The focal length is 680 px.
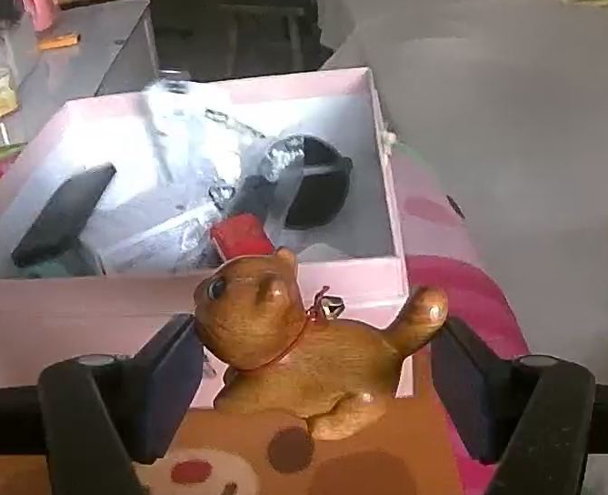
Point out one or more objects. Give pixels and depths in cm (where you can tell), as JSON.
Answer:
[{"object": "pink box", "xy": [164, 306]}, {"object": "wooden cat figurine", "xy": [316, 344], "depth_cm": 13.0}]

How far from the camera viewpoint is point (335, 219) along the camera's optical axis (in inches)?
14.34

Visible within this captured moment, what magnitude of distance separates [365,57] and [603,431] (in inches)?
35.38

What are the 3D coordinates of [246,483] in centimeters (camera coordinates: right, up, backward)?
(-2.1, -8.9, -24.3)

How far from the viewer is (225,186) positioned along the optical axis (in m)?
0.334

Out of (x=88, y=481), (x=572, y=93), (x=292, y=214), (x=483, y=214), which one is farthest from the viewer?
(x=572, y=93)

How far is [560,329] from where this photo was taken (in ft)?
1.290

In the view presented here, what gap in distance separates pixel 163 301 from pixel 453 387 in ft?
0.502

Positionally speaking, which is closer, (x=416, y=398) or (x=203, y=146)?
(x=416, y=398)

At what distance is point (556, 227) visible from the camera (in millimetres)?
481

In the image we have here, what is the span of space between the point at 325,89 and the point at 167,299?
199 mm

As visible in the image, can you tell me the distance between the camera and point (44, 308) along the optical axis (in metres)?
0.250

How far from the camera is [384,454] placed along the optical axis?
0.245 meters

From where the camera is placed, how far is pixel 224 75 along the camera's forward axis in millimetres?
2050

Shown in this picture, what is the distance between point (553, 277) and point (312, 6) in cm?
168.2

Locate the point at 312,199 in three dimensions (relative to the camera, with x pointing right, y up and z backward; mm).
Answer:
(4, 25, -353)

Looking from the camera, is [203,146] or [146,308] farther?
[203,146]

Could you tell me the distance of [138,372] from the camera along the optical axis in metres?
0.101
